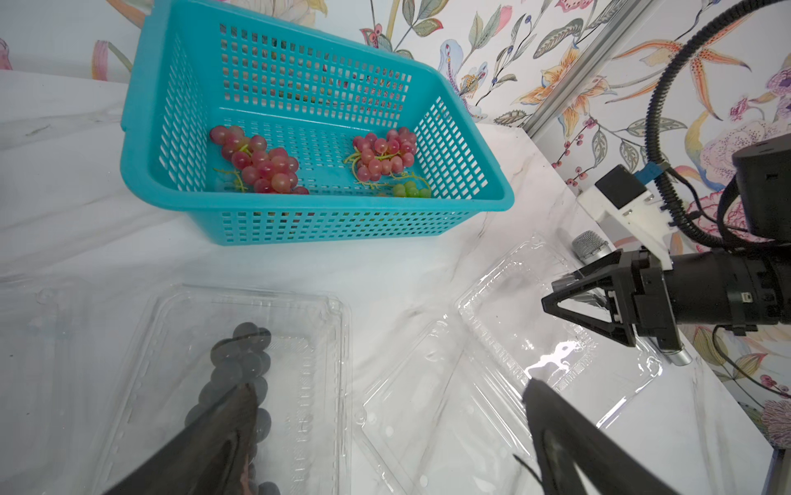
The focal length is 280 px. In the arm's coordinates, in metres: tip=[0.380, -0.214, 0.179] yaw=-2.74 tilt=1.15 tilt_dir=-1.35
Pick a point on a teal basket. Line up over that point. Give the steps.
Teal basket: at (229, 66)
Going straight down, the gripper lands at: (312, 436)
Error right in the image ≈ -0.162 m
Error up in the image ≈ 0.333 m
Image right, in the arm's axes = (cos(yaw), sin(yaw)) = (cos(-2.74), sin(-2.74)) = (-0.920, -0.391)
Image up, in the arm's axes = (-sin(yaw), cos(yaw)) = (0.391, -0.920)
Move = error right × image right + error up × image up = -0.162 × (-0.920, -0.391) + 0.333 × (0.391, -0.920) = (0.279, -0.243) m
Goal = tip + move = (0.380, -0.214) + (0.279, -0.243) = (0.659, -0.457) m
Distance to move = √(0.279² + (-0.243)²) = 0.370 m
Already lined up (within 0.02 m)? 0.370 ≥ 0.02, so no
